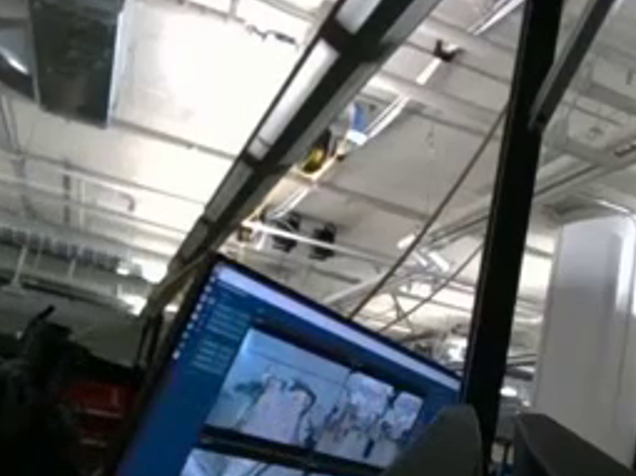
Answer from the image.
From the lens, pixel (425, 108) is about 2.46 m away.
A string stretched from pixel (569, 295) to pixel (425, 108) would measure 0.71 m.
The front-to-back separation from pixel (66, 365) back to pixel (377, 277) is 3.05 m.
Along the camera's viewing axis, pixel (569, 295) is 2.22 m out.
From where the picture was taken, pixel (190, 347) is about 0.68 m away.
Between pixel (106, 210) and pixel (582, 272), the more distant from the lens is pixel (106, 210).
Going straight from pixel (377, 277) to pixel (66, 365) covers 3.09 m.
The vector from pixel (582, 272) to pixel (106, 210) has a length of 2.77 m.
